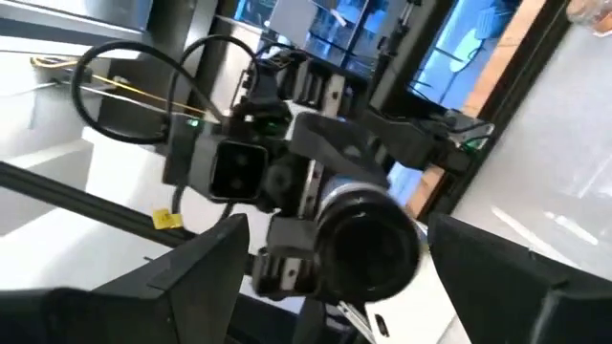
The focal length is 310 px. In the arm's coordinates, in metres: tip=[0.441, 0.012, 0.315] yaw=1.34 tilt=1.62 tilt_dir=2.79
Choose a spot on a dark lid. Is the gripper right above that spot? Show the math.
Dark lid: pixel (368, 238)
Going straight down, the gripper lands: right of the image
Gap right in the image ≈ -0.006 m
Gap up in the image ≈ 0.015 m
Image right, in the arm's axes = (cos(yaw), sin(yaw)) = (cos(1.34), sin(1.34)) = (0.229, 0.973)
Image up, in the arm's axes = (-sin(yaw), cos(yaw)) = (-0.973, 0.229)
Move = gap right × image right + gap up × image up = -0.006 × (0.229, 0.973) + 0.015 × (-0.973, 0.229) = (-0.016, -0.002) m
New position = tip + move = (0.441, 0.012) + (-0.016, -0.002) = (0.425, 0.010) m
Length of the move = √((-0.016)² + (-0.002)²) = 0.016 m
Lined up (within 0.02 m)? 0.016 < 0.02, so yes
